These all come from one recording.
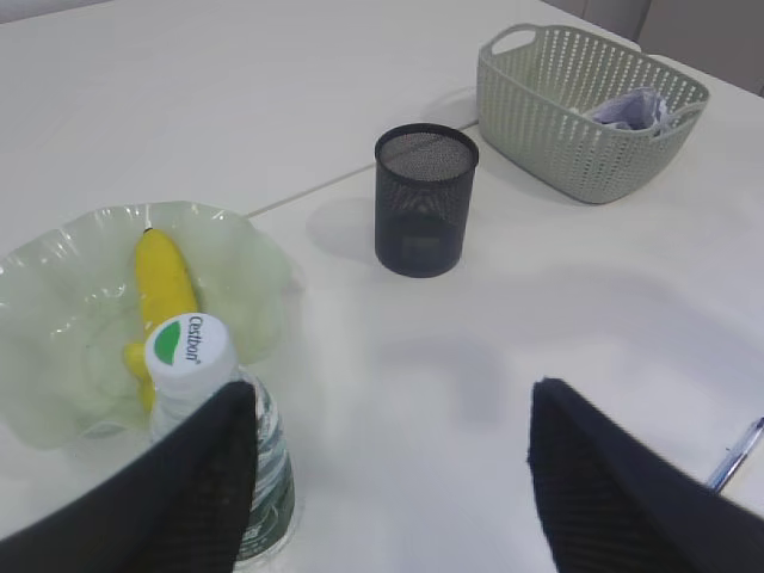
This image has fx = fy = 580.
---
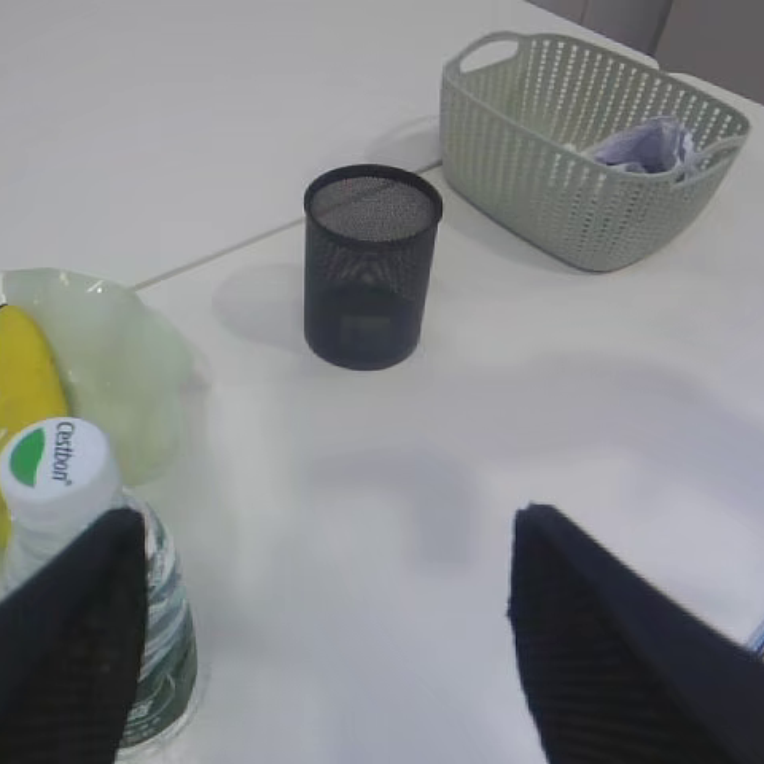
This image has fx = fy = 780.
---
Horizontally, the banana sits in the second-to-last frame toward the left.
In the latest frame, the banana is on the left.
